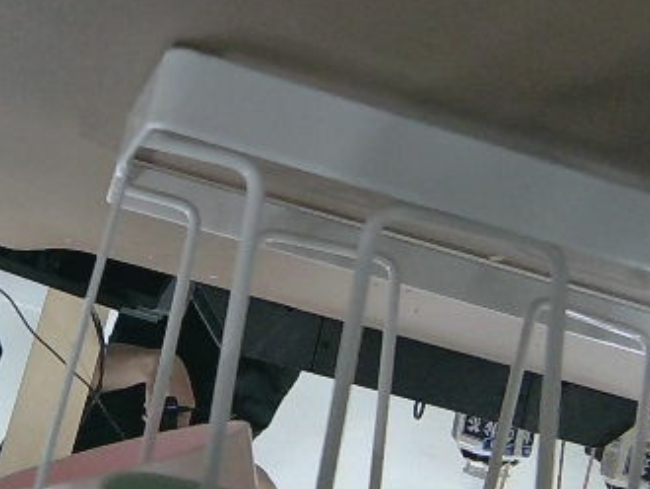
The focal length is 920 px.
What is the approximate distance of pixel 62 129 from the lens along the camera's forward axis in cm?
25.0

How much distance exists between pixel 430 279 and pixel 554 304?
0.100 metres

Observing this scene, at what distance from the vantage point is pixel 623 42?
11.6 centimetres

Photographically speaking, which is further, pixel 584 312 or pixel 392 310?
pixel 584 312

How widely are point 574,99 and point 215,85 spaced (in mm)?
57

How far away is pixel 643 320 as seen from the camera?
0.312m

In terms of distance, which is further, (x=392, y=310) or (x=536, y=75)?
(x=392, y=310)

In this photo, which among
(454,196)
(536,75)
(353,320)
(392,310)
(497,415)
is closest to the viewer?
(536,75)

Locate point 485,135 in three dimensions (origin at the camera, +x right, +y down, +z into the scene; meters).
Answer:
(0.028, -0.019, 0.165)

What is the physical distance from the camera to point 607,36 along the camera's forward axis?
115mm

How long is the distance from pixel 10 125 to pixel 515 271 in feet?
0.542

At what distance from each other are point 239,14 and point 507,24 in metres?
0.040

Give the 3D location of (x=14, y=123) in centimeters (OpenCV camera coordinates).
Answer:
(-9.1, -3.5, 26.0)

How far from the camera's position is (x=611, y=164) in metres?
0.168

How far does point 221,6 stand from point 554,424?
0.372ft

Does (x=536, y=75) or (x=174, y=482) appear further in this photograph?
(x=174, y=482)

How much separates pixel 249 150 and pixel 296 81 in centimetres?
1.6

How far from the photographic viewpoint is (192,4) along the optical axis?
13.4cm

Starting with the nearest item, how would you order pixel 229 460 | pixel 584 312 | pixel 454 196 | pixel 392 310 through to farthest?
pixel 454 196 < pixel 229 460 < pixel 392 310 < pixel 584 312

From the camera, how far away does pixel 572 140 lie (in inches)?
6.31

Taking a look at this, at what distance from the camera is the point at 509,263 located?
30.0 cm

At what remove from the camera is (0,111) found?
248 mm

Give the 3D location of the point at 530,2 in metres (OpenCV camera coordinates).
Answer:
(0.024, -0.029, 0.111)
